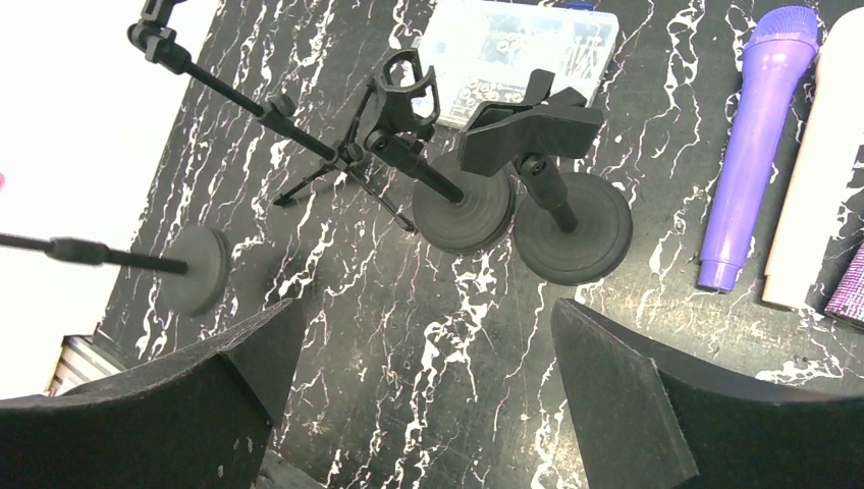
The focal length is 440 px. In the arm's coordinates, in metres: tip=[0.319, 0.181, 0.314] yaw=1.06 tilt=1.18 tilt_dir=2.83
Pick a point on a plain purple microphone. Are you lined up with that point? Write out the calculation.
Plain purple microphone: pixel (781, 48)
Going straight down, the gripper lands at: (566, 342)
Offset right in the image: about 0.192 m
Offset up in the image: about 0.219 m
Image right, in the arm's axes = (cos(yaw), sin(yaw)) = (cos(1.06), sin(1.06)) = (0.489, 0.872)
Image up, in the arm's axes = (-sin(yaw), cos(yaw)) = (-0.872, 0.489)
Move = offset right * image right + offset up * image up = 0.192 * (0.489, 0.872) + 0.219 * (-0.872, 0.489) = (-0.097, 0.275) m
Target = tip + move = (0.319, 0.181) + (-0.097, 0.275) = (0.222, 0.456) m
Distance to move = sqrt((-0.097)^2 + 0.275^2) = 0.292 m
Lined up (within 0.02 m)? 0.292 >= 0.02, so no
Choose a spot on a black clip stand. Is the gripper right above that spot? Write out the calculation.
Black clip stand: pixel (391, 131)
Going straight down, the gripper lands at: (566, 342)
Offset right in the image: about -0.082 m
Offset up in the image: about 0.143 m
Image right, in the arm's axes = (cos(yaw), sin(yaw)) = (cos(1.06), sin(1.06)) = (0.489, 0.872)
Image up, in the arm's axes = (-sin(yaw), cos(yaw)) = (-0.872, 0.489)
Move = offset right * image right + offset up * image up = -0.082 * (0.489, 0.872) + 0.143 * (-0.872, 0.489) = (-0.165, -0.002) m
Target = tip + move = (0.319, 0.181) + (-0.165, -0.002) = (0.154, 0.179) m
Distance to move = sqrt((-0.165)^2 + (-0.002)^2) = 0.165 m
Lined up (within 0.02 m)? 0.165 >= 0.02, so no
